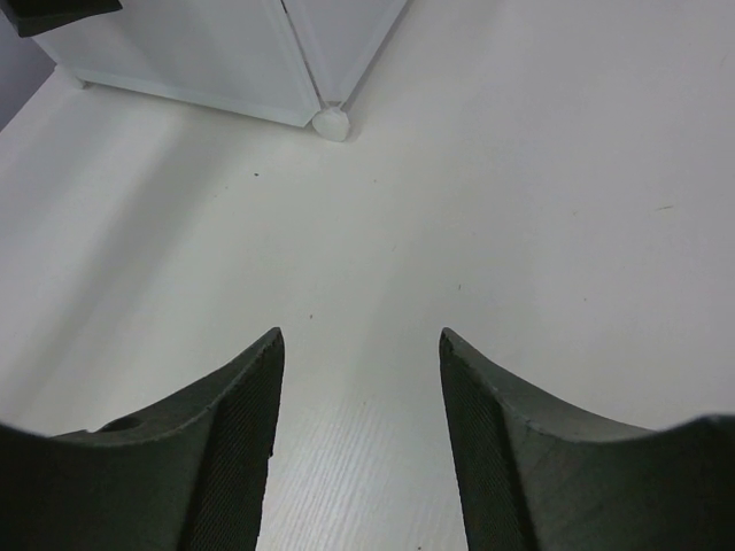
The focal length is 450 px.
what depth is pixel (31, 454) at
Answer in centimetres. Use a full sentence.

Pixel (31, 454) has a depth from the camera of 4.2 centimetres.

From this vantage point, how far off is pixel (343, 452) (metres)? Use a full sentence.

Looking through the camera, pixel (343, 452) is about 0.307 metres away.

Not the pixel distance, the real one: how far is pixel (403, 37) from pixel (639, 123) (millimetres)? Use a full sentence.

Going straight from pixel (403, 37) to pixel (639, 123) covers 256 millimetres.

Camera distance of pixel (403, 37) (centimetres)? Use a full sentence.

Looking through the camera, pixel (403, 37) is about 48.5 centimetres away.

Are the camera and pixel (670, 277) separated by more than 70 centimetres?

No.

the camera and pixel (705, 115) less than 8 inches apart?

No.

